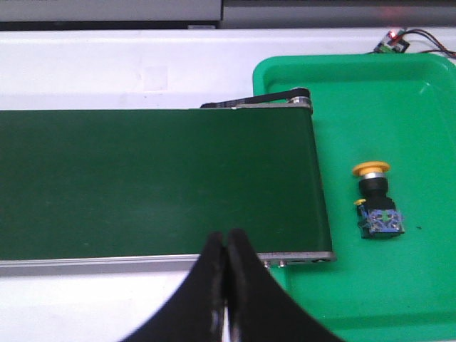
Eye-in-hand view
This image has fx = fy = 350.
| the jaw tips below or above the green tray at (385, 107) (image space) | below |
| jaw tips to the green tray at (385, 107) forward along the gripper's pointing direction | 35cm |
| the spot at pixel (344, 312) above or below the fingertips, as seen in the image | below |
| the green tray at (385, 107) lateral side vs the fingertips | right |
